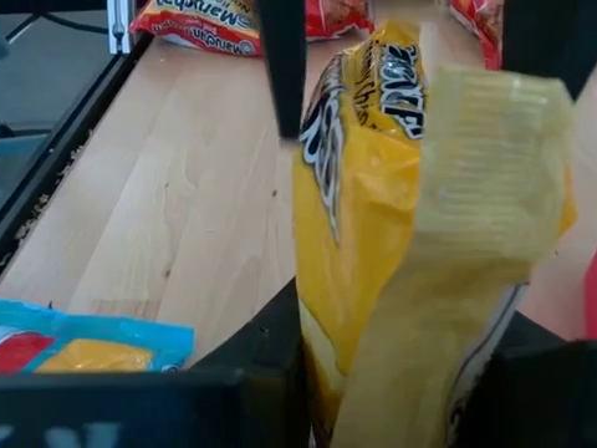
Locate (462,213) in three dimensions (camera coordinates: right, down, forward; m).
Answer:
(0.021, -0.001, 0.050)

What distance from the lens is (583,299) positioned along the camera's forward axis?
179mm

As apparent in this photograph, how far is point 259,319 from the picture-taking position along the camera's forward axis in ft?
0.256

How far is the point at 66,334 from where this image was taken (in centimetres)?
16.5

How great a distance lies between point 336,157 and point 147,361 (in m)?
0.127

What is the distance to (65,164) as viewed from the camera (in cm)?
28.6

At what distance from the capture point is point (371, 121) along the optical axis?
0.079 m

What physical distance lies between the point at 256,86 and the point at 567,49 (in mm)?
267

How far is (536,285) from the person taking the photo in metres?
0.186

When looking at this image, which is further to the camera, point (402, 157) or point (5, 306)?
point (5, 306)

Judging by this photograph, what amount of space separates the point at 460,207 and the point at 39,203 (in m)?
0.275

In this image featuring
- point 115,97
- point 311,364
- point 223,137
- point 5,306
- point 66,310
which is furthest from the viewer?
point 115,97

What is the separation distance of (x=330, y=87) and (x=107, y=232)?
0.613 feet

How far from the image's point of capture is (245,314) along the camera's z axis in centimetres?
18.9

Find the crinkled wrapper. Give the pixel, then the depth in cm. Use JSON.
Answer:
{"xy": [419, 212], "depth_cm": 5.0}

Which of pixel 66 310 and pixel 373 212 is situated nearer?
pixel 373 212

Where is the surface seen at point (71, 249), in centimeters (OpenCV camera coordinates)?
(-12.3, 1.4, 22.5)

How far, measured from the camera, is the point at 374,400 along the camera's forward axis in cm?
6.4
